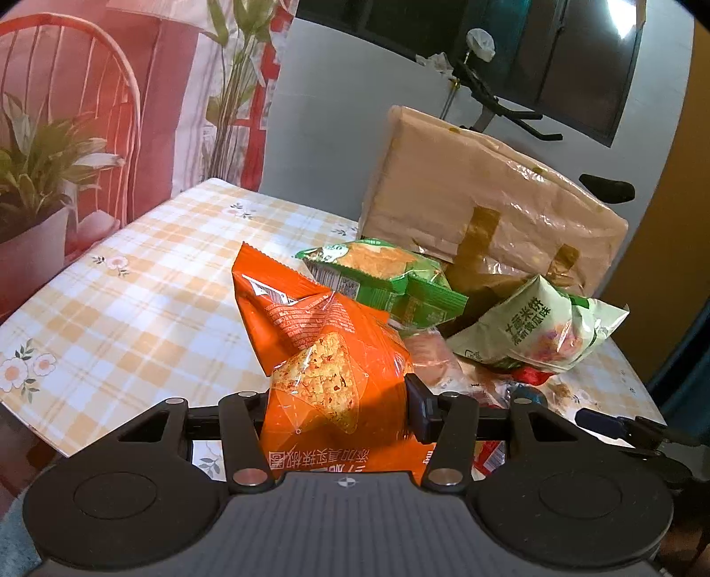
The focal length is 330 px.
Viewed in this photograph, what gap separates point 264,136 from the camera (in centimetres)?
80.4

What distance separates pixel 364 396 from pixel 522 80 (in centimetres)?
196.4

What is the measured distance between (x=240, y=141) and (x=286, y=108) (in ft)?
1.573

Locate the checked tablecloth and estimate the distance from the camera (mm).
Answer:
(133, 288), 301 mm

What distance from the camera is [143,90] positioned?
0.339 metres

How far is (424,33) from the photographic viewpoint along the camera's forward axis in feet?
4.296

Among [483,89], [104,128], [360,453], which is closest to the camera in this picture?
[360,453]

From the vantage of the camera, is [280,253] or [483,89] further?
[483,89]

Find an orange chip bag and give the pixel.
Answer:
[319, 355]

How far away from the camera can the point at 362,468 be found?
0.364 ft

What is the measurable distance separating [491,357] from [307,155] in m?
1.177

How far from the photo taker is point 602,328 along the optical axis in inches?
10.25

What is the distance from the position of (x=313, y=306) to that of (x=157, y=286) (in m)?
0.257

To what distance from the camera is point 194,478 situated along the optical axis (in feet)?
0.180

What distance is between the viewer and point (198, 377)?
245mm

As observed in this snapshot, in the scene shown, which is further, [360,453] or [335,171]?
[335,171]

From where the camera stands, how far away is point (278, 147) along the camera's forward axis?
1.146 m

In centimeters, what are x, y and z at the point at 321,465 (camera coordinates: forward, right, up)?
(10.5, -0.9, -5.8)

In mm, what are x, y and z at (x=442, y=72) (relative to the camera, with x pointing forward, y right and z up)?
(1404, 504, 1202)
